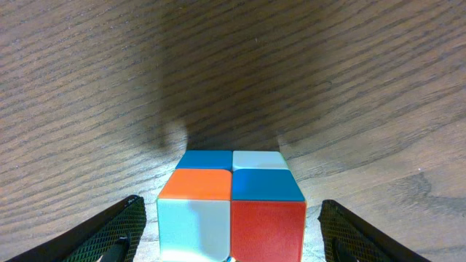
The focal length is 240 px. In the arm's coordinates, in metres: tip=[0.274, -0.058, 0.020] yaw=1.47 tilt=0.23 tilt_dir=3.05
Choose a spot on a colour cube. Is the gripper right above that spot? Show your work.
Colour cube: pixel (231, 215)
Spot straight below the gripper: (230, 216)
Error right in the image ≈ 0.001 m
Error up in the image ≈ 0.011 m
Image right, in the arm's axes = (cos(yaw), sin(yaw)) = (cos(1.47), sin(1.47)) = (0.101, 0.995)
Image up, in the arm's axes = (-sin(yaw), cos(yaw)) = (-0.995, 0.101)
Move = error right * image right + error up * image up = 0.001 * (0.101, 0.995) + 0.011 * (-0.995, 0.101) = (-0.011, 0.002) m
New position = tip + move = (0.274, -0.058) + (-0.011, 0.002) = (0.263, -0.056) m
Distance to move = sqrt((-0.011)^2 + 0.002^2) = 0.011 m
Lined up (within 0.02 m)? 0.011 < 0.02, so yes
